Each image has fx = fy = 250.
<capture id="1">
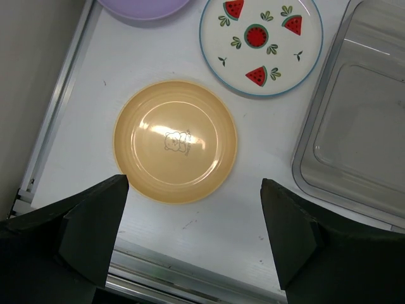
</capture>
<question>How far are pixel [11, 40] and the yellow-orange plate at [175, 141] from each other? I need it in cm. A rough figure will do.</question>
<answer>I'd say 27 cm.</answer>
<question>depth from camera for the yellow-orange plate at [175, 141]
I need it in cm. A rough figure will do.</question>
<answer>Roughly 42 cm.</answer>
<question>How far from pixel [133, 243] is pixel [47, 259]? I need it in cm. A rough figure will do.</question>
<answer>Around 37 cm.</answer>
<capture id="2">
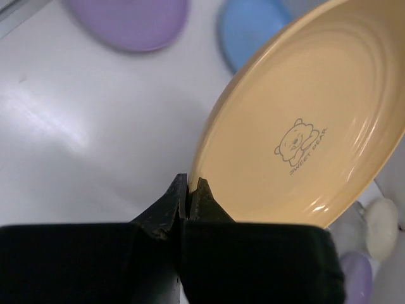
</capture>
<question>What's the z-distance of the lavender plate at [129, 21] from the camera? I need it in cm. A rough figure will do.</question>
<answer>Depth: 39 cm.</answer>
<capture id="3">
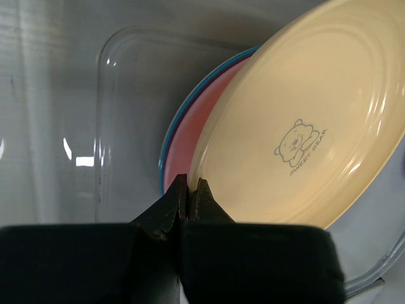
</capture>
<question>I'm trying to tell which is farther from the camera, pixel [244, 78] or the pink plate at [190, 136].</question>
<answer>It's the pink plate at [190, 136].</answer>
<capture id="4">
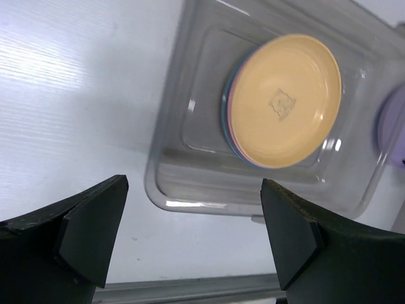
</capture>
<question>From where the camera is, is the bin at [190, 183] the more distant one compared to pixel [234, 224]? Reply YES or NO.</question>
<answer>NO.</answer>
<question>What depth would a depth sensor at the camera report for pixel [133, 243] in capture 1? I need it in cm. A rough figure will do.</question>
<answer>Maybe 42 cm.</answer>
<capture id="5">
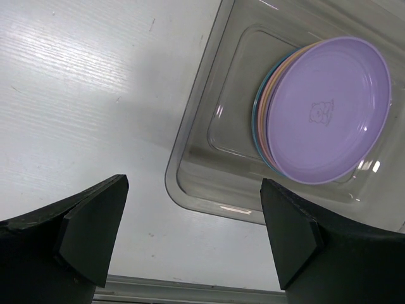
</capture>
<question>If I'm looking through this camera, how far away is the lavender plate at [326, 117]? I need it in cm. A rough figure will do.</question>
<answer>36 cm, roughly.</answer>
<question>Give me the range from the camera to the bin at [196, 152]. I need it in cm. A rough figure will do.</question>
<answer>The depth is 37 cm.</answer>
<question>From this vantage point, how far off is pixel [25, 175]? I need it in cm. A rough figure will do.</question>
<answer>About 32 cm.</answer>
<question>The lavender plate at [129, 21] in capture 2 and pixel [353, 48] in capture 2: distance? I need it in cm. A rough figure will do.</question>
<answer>That's roughly 35 cm.</answer>
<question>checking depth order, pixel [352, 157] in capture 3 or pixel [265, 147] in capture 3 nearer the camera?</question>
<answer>Pixel [265, 147] in capture 3 is closer to the camera.</answer>
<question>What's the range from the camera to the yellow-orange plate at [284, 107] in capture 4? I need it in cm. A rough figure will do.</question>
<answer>I'd estimate 40 cm.</answer>
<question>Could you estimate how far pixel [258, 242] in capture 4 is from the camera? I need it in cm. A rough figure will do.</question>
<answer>50 cm or so.</answer>
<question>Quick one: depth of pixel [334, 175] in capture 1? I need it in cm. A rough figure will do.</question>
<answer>The depth is 43 cm.</answer>
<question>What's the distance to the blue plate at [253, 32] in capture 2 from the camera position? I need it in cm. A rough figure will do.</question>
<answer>Depth: 52 cm.</answer>
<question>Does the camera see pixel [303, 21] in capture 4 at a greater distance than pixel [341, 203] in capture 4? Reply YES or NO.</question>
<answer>NO.</answer>
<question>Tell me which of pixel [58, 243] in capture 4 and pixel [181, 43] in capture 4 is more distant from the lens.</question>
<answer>Pixel [181, 43] in capture 4.</answer>
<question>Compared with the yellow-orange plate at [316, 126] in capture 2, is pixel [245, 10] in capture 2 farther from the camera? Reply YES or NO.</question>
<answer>YES.</answer>
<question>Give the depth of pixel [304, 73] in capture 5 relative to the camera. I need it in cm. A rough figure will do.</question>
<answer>I'd say 32 cm.</answer>
